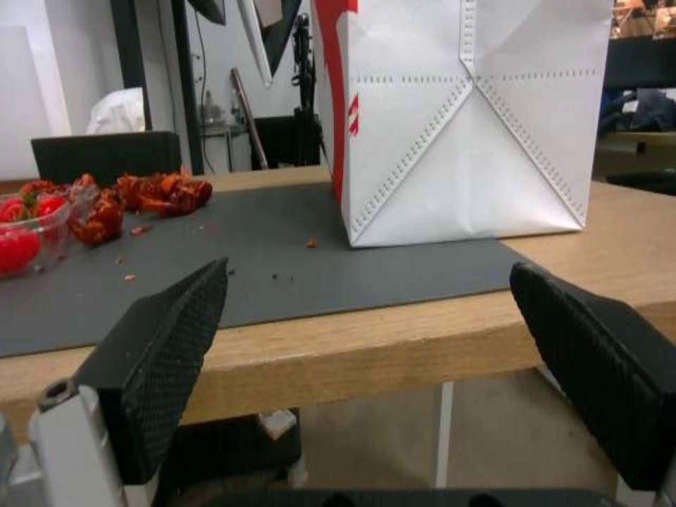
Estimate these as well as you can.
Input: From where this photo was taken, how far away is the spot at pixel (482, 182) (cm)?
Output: About 27.1 centimeters
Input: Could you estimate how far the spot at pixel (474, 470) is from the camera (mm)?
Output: About 1077 millimeters
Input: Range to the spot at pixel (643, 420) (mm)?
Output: About 69 millimeters
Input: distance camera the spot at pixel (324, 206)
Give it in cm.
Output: About 42.4 centimeters
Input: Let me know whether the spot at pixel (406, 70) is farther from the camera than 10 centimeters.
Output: Yes
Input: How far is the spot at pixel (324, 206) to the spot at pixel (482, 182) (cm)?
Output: About 20.1 centimeters
